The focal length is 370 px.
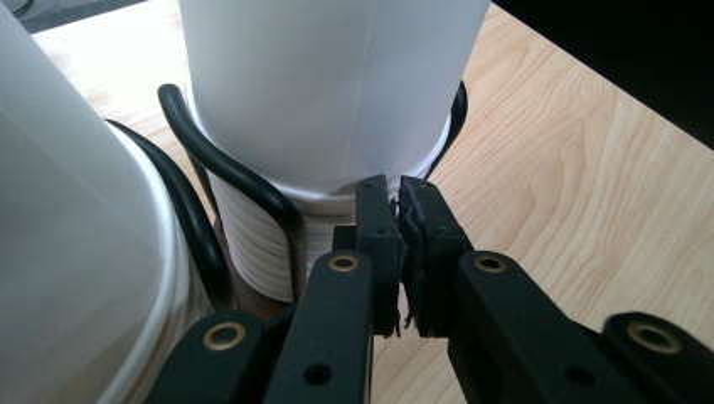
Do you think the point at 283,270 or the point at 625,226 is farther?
the point at 625,226

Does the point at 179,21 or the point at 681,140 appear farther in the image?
the point at 681,140

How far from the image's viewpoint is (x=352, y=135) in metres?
0.091

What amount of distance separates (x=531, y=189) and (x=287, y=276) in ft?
0.704

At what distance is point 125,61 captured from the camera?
0.284 meters

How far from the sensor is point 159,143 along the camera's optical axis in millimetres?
250

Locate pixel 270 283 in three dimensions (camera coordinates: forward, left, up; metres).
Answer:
(0.176, 0.041, -0.040)

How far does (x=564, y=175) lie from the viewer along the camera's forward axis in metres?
0.301

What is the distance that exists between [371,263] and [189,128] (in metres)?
0.069

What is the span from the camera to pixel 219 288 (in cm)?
9.8

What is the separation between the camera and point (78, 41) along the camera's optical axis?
28.5cm

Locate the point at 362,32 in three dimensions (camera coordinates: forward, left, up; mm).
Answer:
(77, -2, 35)

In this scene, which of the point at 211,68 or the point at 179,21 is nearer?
the point at 211,68

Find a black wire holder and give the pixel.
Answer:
(253, 191)

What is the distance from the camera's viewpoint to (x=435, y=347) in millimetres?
210

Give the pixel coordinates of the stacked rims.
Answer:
(278, 244)

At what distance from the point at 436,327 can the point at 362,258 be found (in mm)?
26

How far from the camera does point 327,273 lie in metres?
0.069
